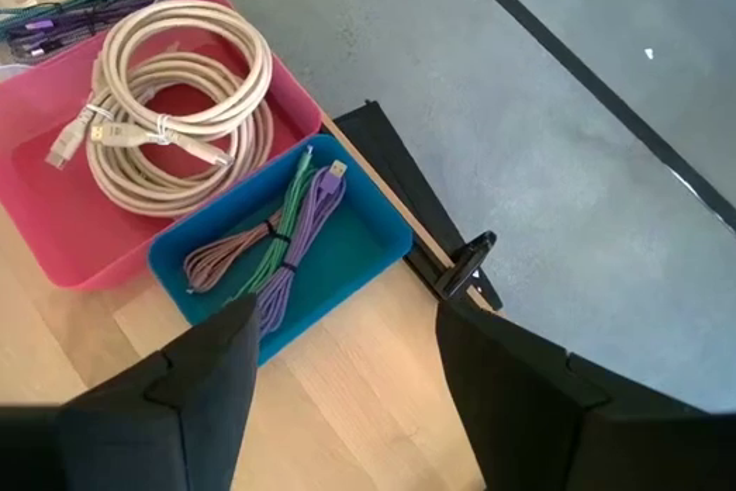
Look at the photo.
<question>Estimate the distance from the camera to the teal bin at pixel <283, 252>. In inches, please.</question>
<answer>approximately 16.0 inches</answer>
<question>hmm, the teal bin at pixel <283, 252>... left of my hand or right?</question>
<answer>left</answer>
